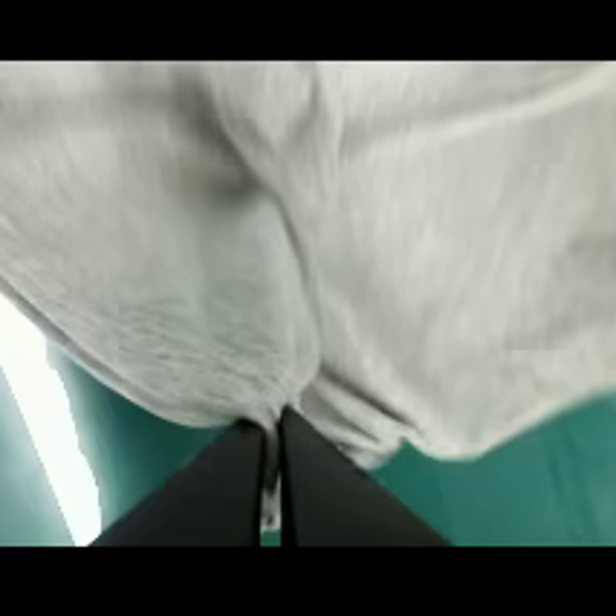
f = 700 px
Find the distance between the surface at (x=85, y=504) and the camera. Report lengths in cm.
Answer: 32.8 cm from the camera.
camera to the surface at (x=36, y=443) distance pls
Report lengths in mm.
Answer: Somewhere near 316 mm.
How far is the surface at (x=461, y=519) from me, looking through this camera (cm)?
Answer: About 40.0 cm from the camera.
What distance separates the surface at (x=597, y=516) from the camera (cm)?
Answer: 42.4 cm.
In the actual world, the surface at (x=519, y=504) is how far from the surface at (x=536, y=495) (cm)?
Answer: ~1.2 cm
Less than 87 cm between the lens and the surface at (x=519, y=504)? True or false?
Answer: true
